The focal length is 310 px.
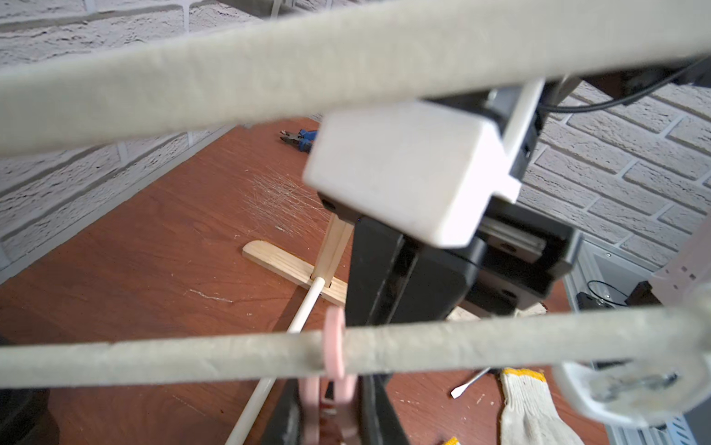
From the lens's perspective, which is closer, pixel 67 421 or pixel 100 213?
pixel 67 421

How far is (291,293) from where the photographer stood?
1.316ft

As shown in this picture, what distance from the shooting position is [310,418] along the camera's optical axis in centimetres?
8.3

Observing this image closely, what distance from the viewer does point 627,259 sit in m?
0.766

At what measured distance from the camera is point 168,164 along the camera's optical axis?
493 mm

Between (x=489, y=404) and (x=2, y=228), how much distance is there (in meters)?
0.579

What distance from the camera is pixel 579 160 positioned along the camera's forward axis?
0.685 meters

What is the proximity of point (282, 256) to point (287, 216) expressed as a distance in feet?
0.283

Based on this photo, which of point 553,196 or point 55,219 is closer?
point 55,219

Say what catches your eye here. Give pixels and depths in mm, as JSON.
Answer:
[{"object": "pink clip", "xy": [332, 355], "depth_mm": 76}]

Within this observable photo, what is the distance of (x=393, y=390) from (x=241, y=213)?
307mm

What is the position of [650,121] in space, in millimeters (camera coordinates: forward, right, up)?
(611, 546, 178)

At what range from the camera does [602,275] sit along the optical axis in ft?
2.267

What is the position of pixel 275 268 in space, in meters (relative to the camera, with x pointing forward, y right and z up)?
(0.410, -0.109, -0.057)

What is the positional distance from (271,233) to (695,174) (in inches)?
31.52

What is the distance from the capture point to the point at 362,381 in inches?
3.39

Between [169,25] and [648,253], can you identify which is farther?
[648,253]

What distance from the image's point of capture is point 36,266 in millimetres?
322
